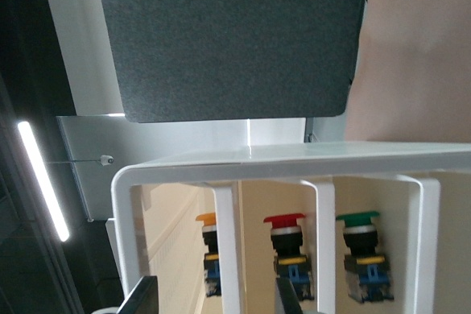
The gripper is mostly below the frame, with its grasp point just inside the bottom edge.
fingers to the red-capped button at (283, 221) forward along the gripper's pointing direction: 12.4 centimeters
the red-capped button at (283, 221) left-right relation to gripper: right
